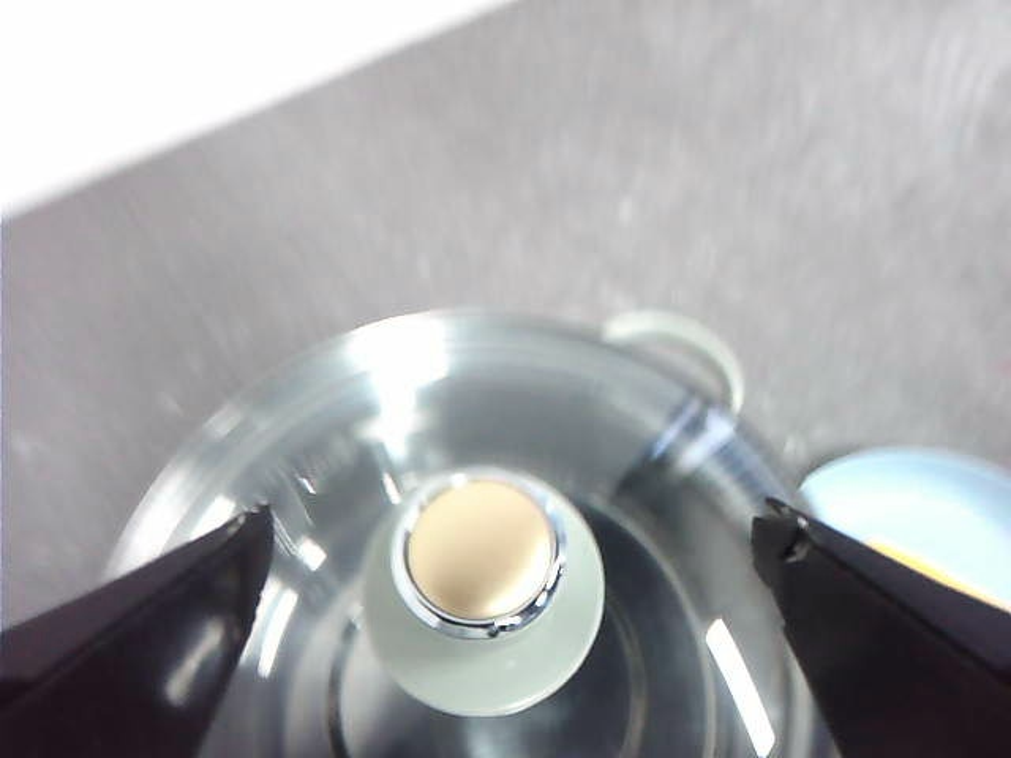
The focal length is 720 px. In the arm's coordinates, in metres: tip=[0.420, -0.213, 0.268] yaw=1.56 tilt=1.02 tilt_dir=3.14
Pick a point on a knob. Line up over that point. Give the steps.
Knob: at (482, 592)
Spot straight below the gripper: (522, 636)
Error right in the image ≈ -0.010 m
Error up in the image ≈ 0.010 m
Image right, in the arm's axes = (cos(yaw), sin(yaw)) = (cos(1.56), sin(1.56)) = (0.011, 1.000)
Image up, in the arm's axes = (-sin(yaw), cos(yaw)) = (-1.000, 0.011)
Move = error right * image right + error up * image up = -0.010 * (0.011, 1.000) + 0.010 * (-1.000, 0.011) = (-0.010, -0.010) m
Target = tip + move = (0.420, -0.213) + (-0.010, -0.010) = (0.410, -0.223) m
Length of the move = sqrt((-0.010)^2 + (-0.010)^2) = 0.014 m
Already lined up (within 0.02 m)? 0.014 < 0.02, so yes
